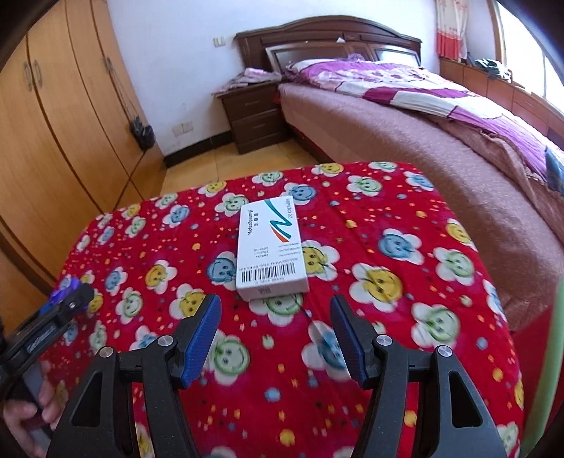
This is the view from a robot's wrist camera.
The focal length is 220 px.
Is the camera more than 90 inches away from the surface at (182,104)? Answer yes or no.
No.
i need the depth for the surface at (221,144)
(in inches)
68.9
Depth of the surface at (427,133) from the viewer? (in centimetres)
50.9
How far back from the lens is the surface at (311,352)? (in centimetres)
12.2
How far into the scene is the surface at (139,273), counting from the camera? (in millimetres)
196
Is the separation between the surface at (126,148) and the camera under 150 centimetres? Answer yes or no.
Yes.
